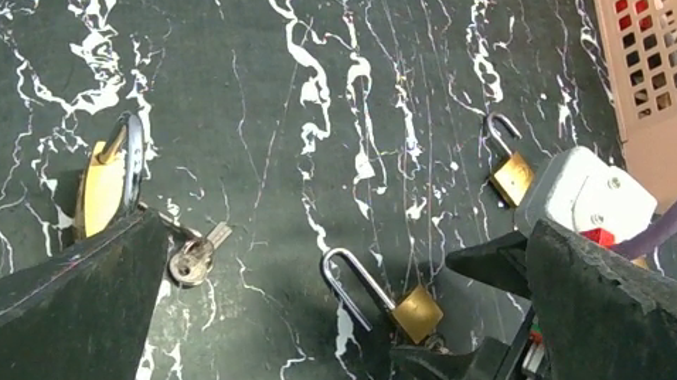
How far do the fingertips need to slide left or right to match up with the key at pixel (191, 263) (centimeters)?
8.4cm to the left.
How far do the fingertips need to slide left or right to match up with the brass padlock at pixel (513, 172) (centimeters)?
12.8cm to the right.
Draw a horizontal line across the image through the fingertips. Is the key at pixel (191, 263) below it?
Yes.
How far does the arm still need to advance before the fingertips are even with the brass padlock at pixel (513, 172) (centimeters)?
20.7cm.
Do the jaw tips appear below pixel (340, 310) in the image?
No.
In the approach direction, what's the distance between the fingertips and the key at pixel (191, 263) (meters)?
0.084m.
